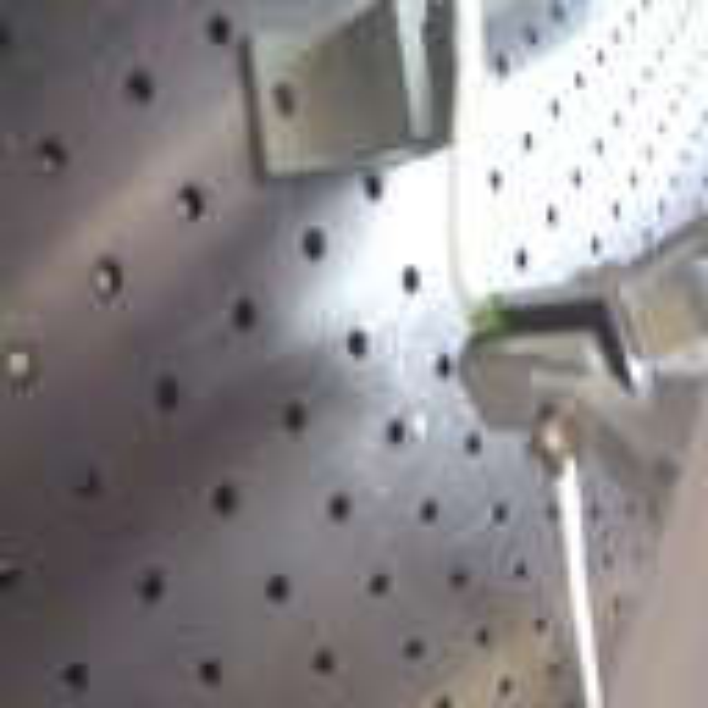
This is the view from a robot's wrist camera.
**Which is the far one, the spot at pixel (273, 362) or the spot at pixel (35, 340)?
(A) the spot at pixel (35, 340)
(B) the spot at pixel (273, 362)**
(B)

**Find the distance between the spot at pixel (141, 229) and the camera.
(A) 181 millimetres
(B) 261 millimetres
(C) 375 millimetres
(D) 126 millimetres**
(D)

**How far off is the spot at pixel (362, 660) from whoever took this picture?
(A) 166 millimetres
(B) 242 millimetres**
(A)

**distance from camera to the spot at pixel (63, 483)?
(A) 116 millimetres
(B) 60 millimetres
(C) 442 millimetres
(D) 226 millimetres**
(A)

**I want to know how far the spot at pixel (257, 544) is from the camera.
(A) 70 millimetres
(B) 145 millimetres**
(B)

**i need the depth for the spot at pixel (550, 58)
(A) 388 millimetres
(B) 217 millimetres**
(B)

